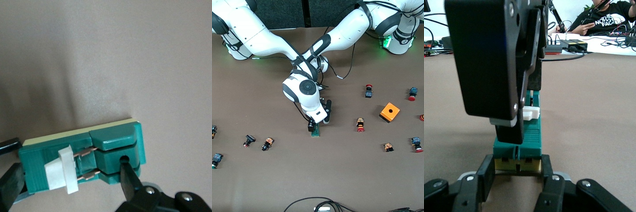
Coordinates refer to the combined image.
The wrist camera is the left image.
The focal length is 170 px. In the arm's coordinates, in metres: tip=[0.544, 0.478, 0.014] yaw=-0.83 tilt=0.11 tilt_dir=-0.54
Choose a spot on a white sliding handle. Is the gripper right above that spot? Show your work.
White sliding handle: pixel (64, 170)
Going straight down, the gripper lands at: (71, 168)
Gap right in the picture ~ -0.006 m
Gap up in the picture ~ 0.010 m
Picture right, in the arm's axes = (cos(yaw), sin(yaw)) = (cos(-0.83), sin(-0.83)) = (0.675, -0.738)
Picture up, in the arm's axes = (-sin(yaw), cos(yaw)) = (0.738, 0.675)
Move = gap right * picture right + gap up * picture up = -0.006 * (0.675, -0.738) + 0.010 * (0.738, 0.675) = (0.003, 0.011) m
Goal = tip + move = (0.544, 0.478) + (0.003, 0.011) = (0.547, 0.489) m
Distance to move = sqrt(0.003**2 + 0.011**2) = 0.011 m
Lined up (within 0.02 m)? 0.011 < 0.02, so yes
